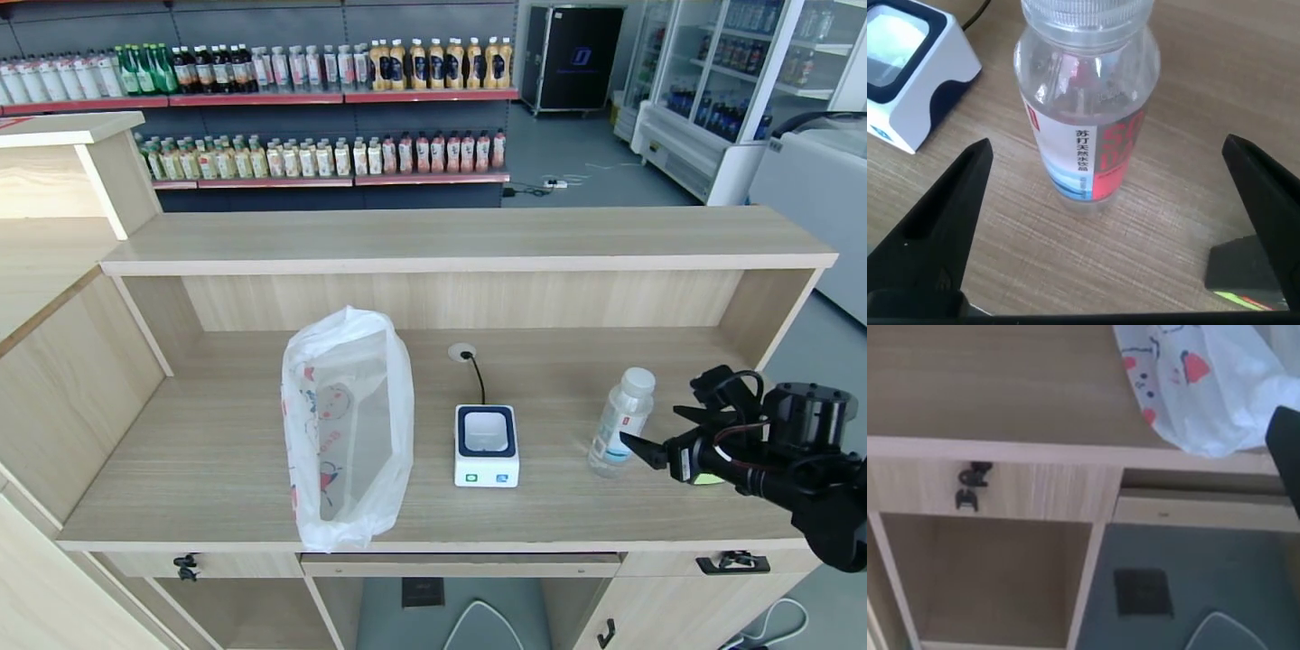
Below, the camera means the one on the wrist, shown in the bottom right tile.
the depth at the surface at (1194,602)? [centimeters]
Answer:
116.4 centimetres
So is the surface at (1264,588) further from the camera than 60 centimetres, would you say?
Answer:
Yes
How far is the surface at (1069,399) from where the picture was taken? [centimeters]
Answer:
54.5 centimetres
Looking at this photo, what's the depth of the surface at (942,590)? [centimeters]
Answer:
99.5 centimetres
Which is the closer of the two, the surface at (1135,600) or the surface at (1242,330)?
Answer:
The surface at (1242,330)
